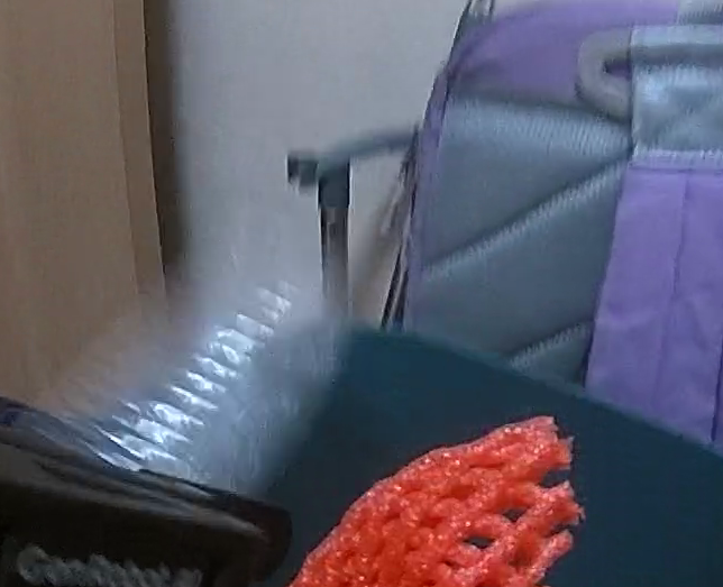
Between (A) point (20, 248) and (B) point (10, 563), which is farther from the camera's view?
(A) point (20, 248)

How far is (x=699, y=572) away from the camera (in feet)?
0.855

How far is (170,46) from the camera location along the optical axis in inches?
27.48

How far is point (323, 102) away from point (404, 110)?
0.072 m

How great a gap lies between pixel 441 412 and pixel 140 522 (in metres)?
0.221

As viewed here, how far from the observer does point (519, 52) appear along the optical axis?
346 mm

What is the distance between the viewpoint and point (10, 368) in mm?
788

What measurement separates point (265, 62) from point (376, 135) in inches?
5.74

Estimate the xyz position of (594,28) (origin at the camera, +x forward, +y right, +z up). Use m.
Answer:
(0.322, 0.091, 0.111)

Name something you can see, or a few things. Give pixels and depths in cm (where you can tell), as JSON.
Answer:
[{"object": "raised teal bin lid", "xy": [650, 522], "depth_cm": 27.5}, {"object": "orange foam fruit net", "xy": [452, 556]}]

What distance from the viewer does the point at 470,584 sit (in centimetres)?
12.1

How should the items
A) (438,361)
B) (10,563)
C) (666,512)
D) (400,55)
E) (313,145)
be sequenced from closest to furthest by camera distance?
(10,563) < (666,512) < (438,361) < (400,55) < (313,145)

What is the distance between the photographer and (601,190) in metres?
0.335

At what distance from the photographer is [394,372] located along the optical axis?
1.079 ft

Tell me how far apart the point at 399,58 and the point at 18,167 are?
339 millimetres

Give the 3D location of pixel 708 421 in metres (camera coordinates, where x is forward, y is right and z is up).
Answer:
(0.322, 0.143, -0.050)

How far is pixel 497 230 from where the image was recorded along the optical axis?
1.220 ft

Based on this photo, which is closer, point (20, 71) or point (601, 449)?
point (601, 449)
